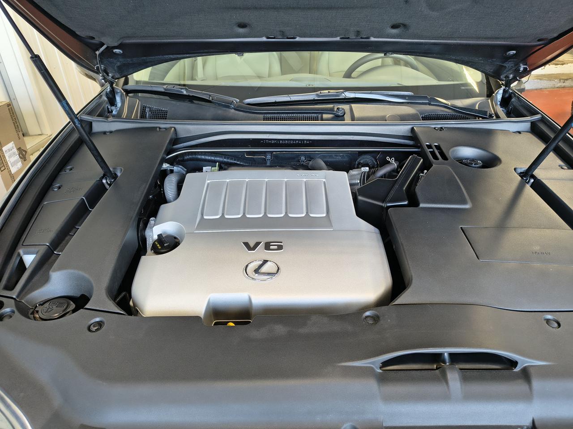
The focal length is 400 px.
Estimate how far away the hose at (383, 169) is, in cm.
110.5
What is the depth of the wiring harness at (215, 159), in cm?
114.0
